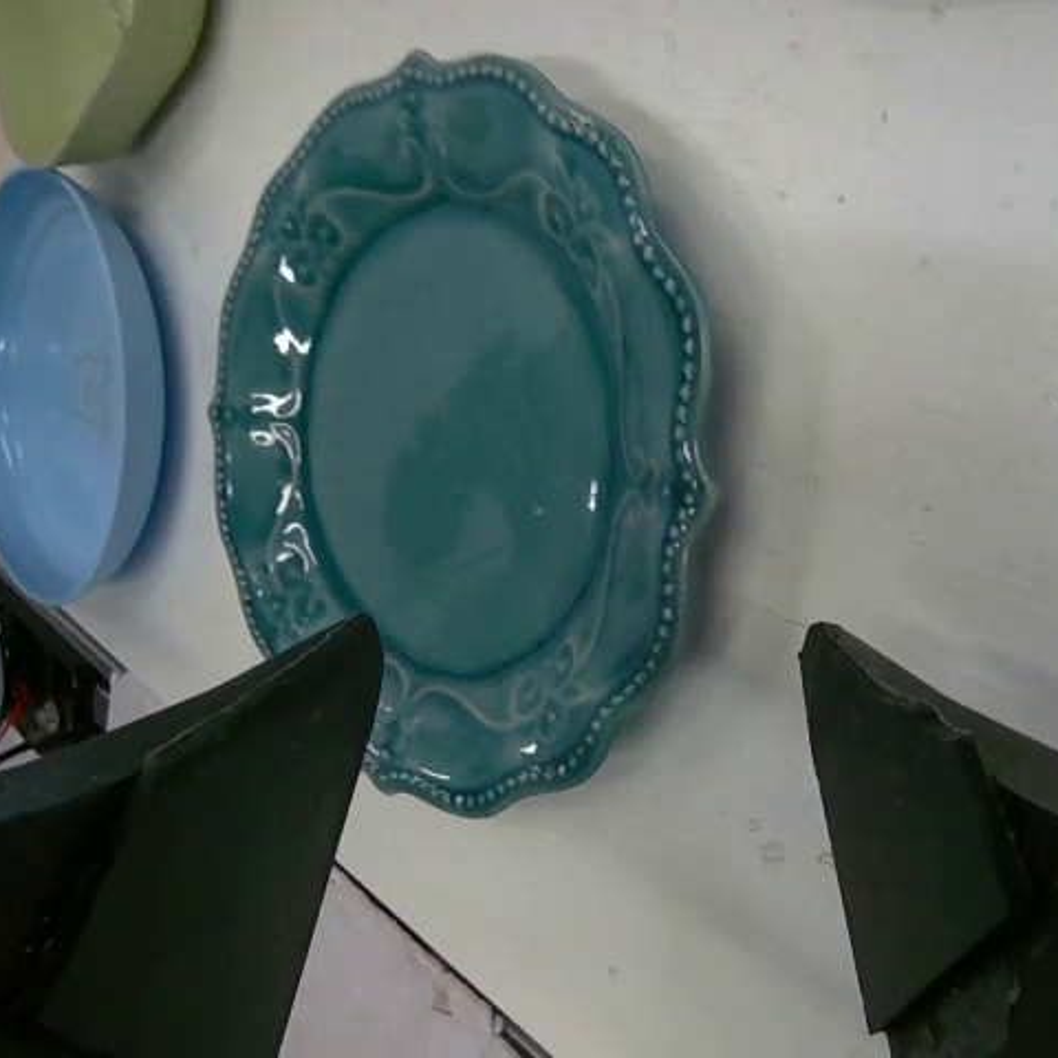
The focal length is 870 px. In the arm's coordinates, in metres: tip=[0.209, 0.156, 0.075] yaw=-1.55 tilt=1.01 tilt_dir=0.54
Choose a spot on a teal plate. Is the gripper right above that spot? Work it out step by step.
Teal plate: pixel (461, 386)
Going straight down, the gripper lands at: (769, 602)
Gap right in the picture ≈ -0.096 m
Gap up in the picture ≈ 0.054 m
Picture right, in the arm's axes = (cos(yaw), sin(yaw)) = (cos(-1.55), sin(-1.55)) = (0.021, -1.000)
Picture up, in the arm's axes = (-sin(yaw), cos(yaw)) = (1.000, 0.021)
Move = gap right × picture right + gap up × picture up = -0.096 × (0.021, -1.000) + 0.054 × (1.000, 0.021) = (0.052, 0.097) m
Target = tip + move = (0.209, 0.156) + (0.052, 0.097) = (0.261, 0.253) m
Distance to move = √(0.052² + 0.097²) = 0.110 m
Lined up (within 0.02 m)? 0.110 ≥ 0.02, so no
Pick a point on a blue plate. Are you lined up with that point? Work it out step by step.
Blue plate: pixel (60, 340)
Going straight down, the gripper lands at: (769, 602)
Gap right in the picture ≈ -0.392 m
Gap up in the picture ≈ 0.096 m
Picture right, in the arm's axes = (cos(yaw), sin(yaw)) = (cos(-1.55), sin(-1.55)) = (0.021, -1.000)
Picture up, in the arm's axes = (-sin(yaw), cos(yaw)) = (1.000, 0.021)
Move = gap right × picture right + gap up × picture up = -0.392 × (0.021, -1.000) + 0.096 × (1.000, 0.021) = (0.088, 0.394) m
Target = tip + move = (0.209, 0.156) + (0.088, 0.394) = (0.297, 0.550) m
Distance to move = √(0.088² + 0.394²) = 0.404 m
Lined up (within 0.02 m)? 0.404 ≥ 0.02, so no
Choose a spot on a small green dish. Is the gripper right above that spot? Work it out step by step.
Small green dish: pixel (49, 87)
Going straight down, the gripper lands at: (769, 602)
Gap right in the picture ≈ -0.344 m
Gap up in the picture ≈ 0.198 m
Picture right, in the arm's axes = (cos(yaw), sin(yaw)) = (cos(-1.55), sin(-1.55)) = (0.021, -1.000)
Picture up, in the arm's axes = (-sin(yaw), cos(yaw)) = (1.000, 0.021)
Move = gap right × picture right + gap up × picture up = -0.344 × (0.021, -1.000) + 0.198 × (1.000, 0.021) = (0.191, 0.348) m
Target = tip + move = (0.209, 0.156) + (0.191, 0.348) = (0.400, 0.504) m
Distance to move = √(0.191² + 0.348²) = 0.397 m
Lined up (within 0.02 m)? 0.397 ≥ 0.02, so no
